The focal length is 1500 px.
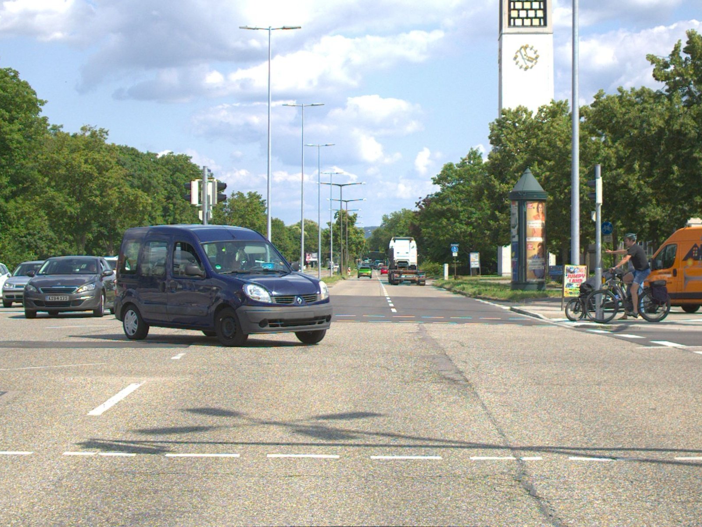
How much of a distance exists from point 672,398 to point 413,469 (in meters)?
5.02

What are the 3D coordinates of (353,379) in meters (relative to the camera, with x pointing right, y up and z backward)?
(0.03, -1.24, -16.13)

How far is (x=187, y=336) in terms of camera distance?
23.8 meters

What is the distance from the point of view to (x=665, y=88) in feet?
215

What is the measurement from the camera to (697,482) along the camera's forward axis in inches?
375

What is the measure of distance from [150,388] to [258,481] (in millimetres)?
5717

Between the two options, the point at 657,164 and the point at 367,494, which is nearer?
the point at 367,494

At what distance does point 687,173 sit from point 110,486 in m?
48.4

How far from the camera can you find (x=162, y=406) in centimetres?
1337

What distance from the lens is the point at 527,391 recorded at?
588 inches

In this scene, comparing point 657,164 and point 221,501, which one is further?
point 657,164

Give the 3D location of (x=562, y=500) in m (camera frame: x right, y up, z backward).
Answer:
(1.25, -1.39, -8.87)

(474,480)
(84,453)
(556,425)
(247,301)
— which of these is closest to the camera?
(474,480)

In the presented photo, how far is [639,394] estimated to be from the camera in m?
14.7

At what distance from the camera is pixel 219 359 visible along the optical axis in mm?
18633

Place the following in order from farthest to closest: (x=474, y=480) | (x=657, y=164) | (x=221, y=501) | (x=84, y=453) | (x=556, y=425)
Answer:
(x=657, y=164) > (x=556, y=425) > (x=84, y=453) > (x=474, y=480) > (x=221, y=501)

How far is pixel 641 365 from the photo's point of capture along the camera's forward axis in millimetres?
17903

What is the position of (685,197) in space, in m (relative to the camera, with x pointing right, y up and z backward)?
(12.41, 2.43, -55.64)

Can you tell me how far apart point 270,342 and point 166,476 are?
12.7 metres

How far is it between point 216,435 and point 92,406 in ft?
7.38

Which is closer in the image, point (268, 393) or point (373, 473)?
point (373, 473)

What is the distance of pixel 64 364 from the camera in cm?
1800

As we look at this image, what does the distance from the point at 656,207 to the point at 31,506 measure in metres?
55.0
